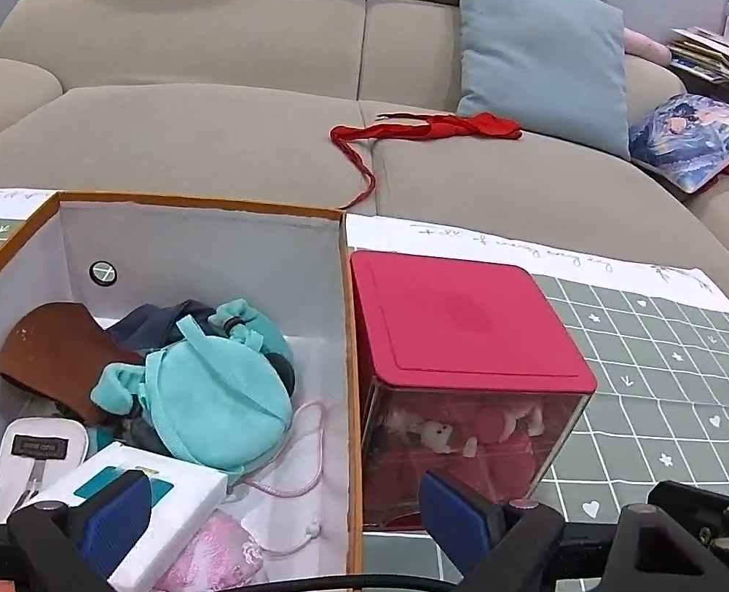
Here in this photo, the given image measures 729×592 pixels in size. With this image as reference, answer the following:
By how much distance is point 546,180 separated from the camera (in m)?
0.861

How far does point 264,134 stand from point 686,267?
0.704 m

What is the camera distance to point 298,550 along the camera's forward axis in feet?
0.864

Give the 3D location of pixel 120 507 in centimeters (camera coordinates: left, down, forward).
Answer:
(5.2, 4.6, 10.3)

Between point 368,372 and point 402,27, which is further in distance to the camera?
point 402,27

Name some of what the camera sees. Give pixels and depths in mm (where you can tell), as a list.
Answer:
- white box (151, 504)
- teal pouch (213, 403): 292 mm
- white case (35, 454): 242 mm
- red-lidded clear cube (465, 388)

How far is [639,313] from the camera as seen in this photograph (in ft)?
1.874

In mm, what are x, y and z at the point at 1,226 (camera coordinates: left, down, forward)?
(400, -89, 508)

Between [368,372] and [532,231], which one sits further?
[532,231]

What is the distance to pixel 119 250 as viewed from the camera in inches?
14.44

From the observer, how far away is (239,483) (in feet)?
0.974

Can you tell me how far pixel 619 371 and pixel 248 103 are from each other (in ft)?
2.705

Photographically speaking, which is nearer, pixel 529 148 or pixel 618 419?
pixel 618 419

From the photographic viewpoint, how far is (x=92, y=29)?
1101mm

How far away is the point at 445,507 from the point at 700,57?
1645 mm

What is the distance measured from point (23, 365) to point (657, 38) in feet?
5.763

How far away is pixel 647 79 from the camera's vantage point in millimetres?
1251

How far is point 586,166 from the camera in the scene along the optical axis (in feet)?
3.193
